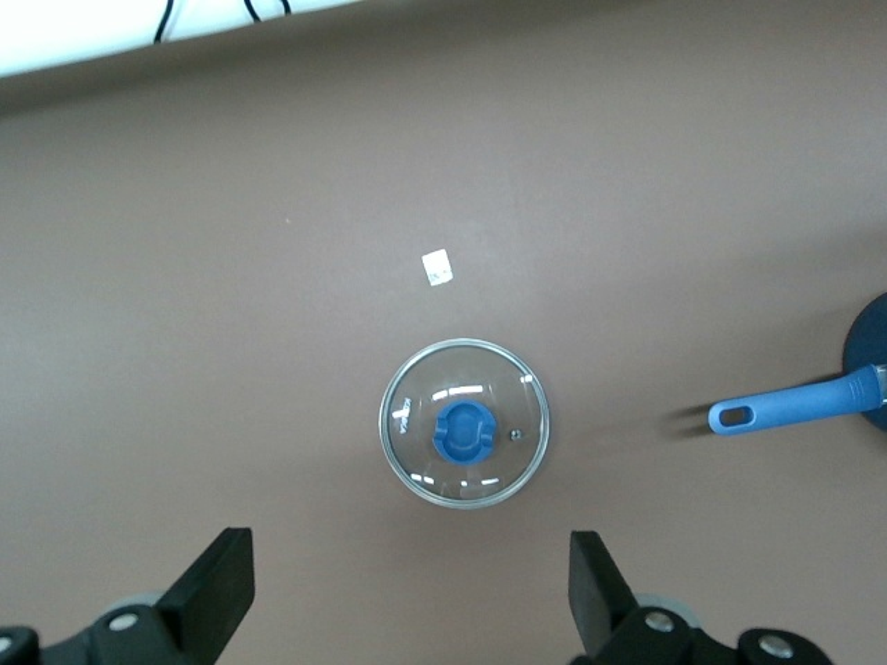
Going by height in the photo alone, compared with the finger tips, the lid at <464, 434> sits higher.
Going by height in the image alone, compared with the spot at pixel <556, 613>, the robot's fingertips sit higher.
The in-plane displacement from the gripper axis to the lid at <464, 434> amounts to 2.6 cm right and 6.2 cm down.
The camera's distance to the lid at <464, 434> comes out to 52.1 cm.
